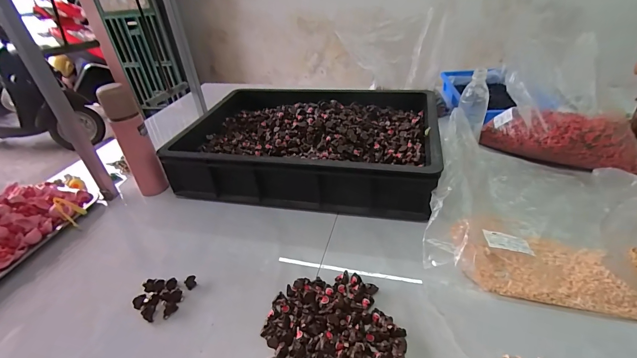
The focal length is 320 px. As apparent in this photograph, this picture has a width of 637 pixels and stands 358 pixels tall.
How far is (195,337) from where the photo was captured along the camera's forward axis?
1.552 ft

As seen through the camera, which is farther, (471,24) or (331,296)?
(471,24)

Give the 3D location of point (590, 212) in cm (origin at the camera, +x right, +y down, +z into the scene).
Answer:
(48.0, 5.9, 57.2)

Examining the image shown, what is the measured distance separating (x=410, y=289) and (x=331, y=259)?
14.2 centimetres

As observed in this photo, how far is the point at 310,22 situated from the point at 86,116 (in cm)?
171.1

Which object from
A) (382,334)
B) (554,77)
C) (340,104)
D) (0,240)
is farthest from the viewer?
(340,104)

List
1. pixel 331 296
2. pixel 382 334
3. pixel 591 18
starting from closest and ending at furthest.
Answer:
pixel 382 334 < pixel 331 296 < pixel 591 18

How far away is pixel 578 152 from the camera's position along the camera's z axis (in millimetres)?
673

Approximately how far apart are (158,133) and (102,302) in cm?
77.8

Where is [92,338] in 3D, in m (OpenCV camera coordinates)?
(-0.341, 0.240, 0.487)

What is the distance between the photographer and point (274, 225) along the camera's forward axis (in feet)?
2.20

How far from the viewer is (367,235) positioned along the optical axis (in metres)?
0.61

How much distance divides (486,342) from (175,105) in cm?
119.4

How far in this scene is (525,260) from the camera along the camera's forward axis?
51.6cm

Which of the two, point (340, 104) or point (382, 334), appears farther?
point (340, 104)

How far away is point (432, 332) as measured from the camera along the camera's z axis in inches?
17.79

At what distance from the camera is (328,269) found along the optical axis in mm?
555

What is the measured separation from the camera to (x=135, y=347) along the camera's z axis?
0.47m

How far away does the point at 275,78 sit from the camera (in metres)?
2.44

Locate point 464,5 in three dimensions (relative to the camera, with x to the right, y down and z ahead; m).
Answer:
(0.840, -1.001, 1.865)

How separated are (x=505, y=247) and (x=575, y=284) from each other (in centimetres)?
10.0

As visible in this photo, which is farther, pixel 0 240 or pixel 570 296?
pixel 0 240

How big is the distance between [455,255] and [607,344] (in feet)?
0.68
